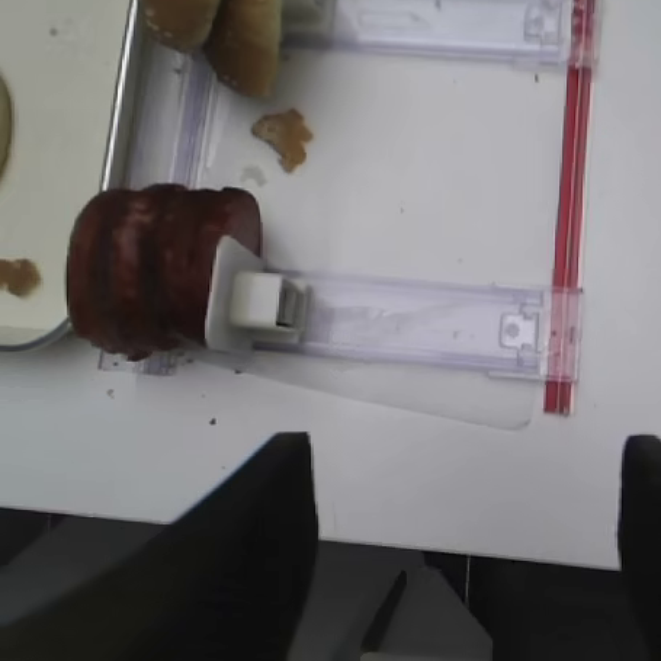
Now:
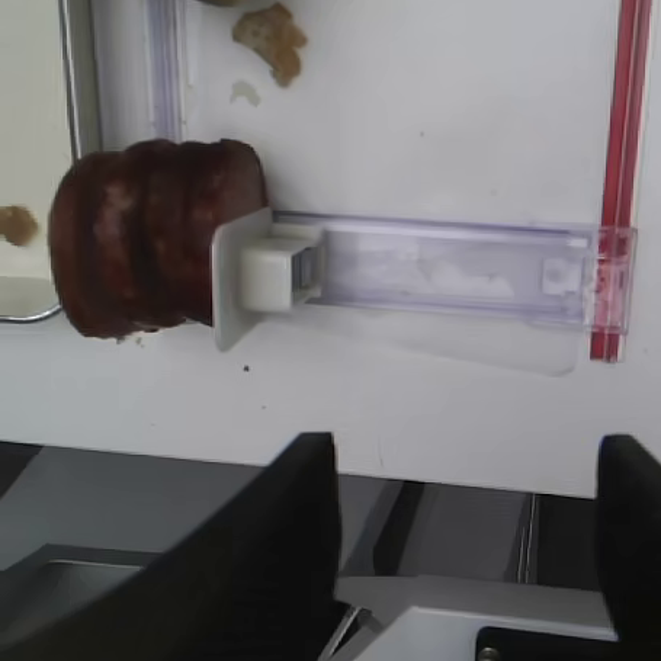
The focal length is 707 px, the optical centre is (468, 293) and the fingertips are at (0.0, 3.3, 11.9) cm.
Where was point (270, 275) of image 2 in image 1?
[262, 292]
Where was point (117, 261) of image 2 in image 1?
[128, 261]
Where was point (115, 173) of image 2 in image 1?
[140, 194]
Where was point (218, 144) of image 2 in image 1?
[231, 187]
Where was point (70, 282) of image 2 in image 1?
[81, 277]
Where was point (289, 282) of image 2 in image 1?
[277, 298]
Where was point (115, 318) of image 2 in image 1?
[110, 327]
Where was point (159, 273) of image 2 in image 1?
[162, 280]
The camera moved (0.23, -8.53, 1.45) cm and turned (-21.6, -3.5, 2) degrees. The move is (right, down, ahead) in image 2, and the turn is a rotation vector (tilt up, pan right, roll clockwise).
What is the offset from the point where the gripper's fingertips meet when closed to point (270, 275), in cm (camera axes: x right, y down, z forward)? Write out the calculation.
In image 1: (262, 292)
Lens distortion: small
Without the rotation = (262, 292) rotated by (21.6, 3.5, -2) degrees = (291, 21)
Parallax in y = 21 - 275 = -254 px
Pixels from centre = 21 - 293 = -272 px
Depth = (focal length * move down - pixels from centre * move ahead) / parallax = (707 * (-8.53) - (-272) * 1.45) / (-254) = (-6030.71 - (-394.4)) / (-254) = -5636.31 / (-254) = 22.2 cm
Right of the camera = (x - centre x) * depth / focal length = (270 - 468) * 22.2 / 707 = -6.2 cm
Down from the camera = (y - centre y) * depth / focal length = (275 - 293) * 22.2 / 707 = -0.6 cm
From the fingertips = (right, down, depth) - fingertips = (-6.2, -0.6, 22.2) - (0.0, 3.3, 11.9) = (-6.2, -3.9, 10.3) cm
Is that point where the fingertips would close? no
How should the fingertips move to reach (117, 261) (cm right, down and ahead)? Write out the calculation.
In image 1: (128, 261)
Lens distortion: small
Without the rotation = (128, 261) rotated by (21.6, 3.5, -2) degrees = (147, -7)
Parallax in y = -7 - 261 = -268 px
Pixels from centre = -7 - 293 = -300 px
Depth = (focal length * move down - pixels from centre * move ahead) / parallax = (707 * (-8.53) - (-300) * 1.45) / (-268) = (-6030.71 - (-435)) / (-268) = -5595.71 / (-268) = 20.9 cm
Right of the camera = (x - centre x) * depth / focal length = (117 - 468) * 20.9 / 707 = -10.4 cm
Down from the camera = (y - centre y) * depth / focal length = (261 - 293) * 20.9 / 707 = -0.9 cm
From the fingertips = (right, down, depth) - fingertips = (-10.4, -0.9, 20.9) - (0.0, 3.3, 11.9) = (-10.4, -4.2, 9.0) cm
Is that point where the fingertips would close? no
